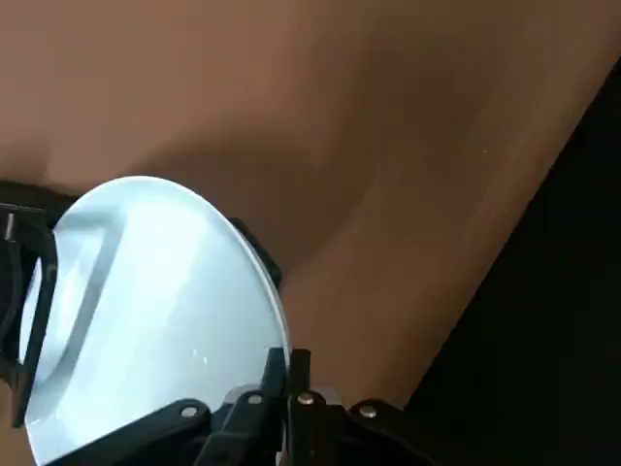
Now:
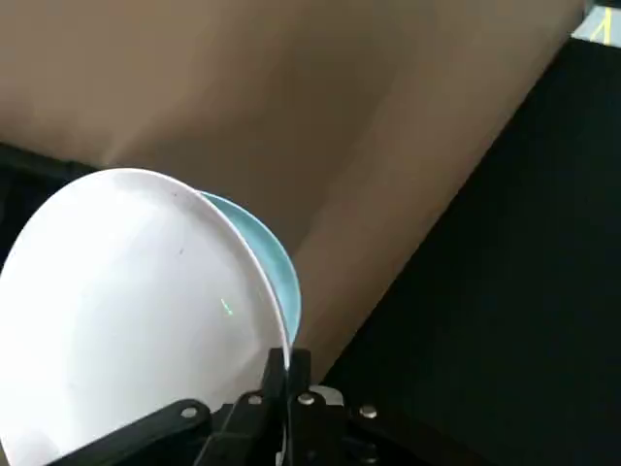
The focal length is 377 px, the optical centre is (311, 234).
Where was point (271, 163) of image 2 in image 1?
[269, 151]
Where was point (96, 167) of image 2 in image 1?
[30, 184]
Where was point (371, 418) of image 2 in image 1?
on the gripper
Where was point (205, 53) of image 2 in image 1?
[131, 16]
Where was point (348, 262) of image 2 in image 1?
[411, 264]
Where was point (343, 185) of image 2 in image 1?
[381, 169]
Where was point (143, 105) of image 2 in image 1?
[66, 97]
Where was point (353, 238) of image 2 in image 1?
[411, 234]
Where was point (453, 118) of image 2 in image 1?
[528, 58]
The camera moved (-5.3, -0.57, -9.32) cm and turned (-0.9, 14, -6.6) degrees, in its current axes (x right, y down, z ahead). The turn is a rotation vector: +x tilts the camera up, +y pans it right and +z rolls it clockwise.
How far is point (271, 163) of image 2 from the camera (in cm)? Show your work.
In image 1: (269, 151)
Lens distortion: small
With the camera's turn undone = (269, 151) rotated by (0.9, -14, 6.6) degrees = (182, 130)
Parallax in x = 182 - 271 = -89 px
Pixels from centre = 182 - 311 = -129 px
Depth = (focal length * move right - pixels from centre * move ahead) / parallax = (377 * (-5.3) - (-129) * (-9.32)) / (-89) = (-1998.1 - 1202.28) / (-89) = -3200.38 / (-89) = 36.0 cm
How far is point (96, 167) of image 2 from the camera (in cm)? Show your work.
In image 1: (30, 184)
Lens distortion: small
With the camera's turn undone = (30, 184) rotated by (0.9, -14, 6.6) degrees = (-140, 117)
Parallax in x = -140 - 96 = -236 px
Pixels from centre = -140 - 311 = -451 px
Depth = (focal length * move right - pixels from centre * move ahead) / parallax = (377 * (-5.3) - (-451) * (-9.32)) / (-236) = (-1998.1 - 4203.32) / (-236) = -6201.42 / (-236) = 26.3 cm
